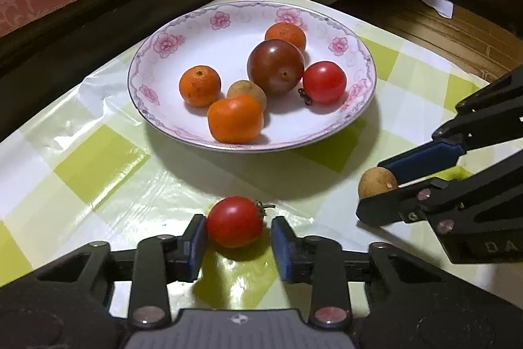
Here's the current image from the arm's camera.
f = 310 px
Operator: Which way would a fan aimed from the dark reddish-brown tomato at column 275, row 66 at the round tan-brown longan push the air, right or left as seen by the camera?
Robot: Right.
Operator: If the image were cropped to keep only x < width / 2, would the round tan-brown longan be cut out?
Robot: Yes.
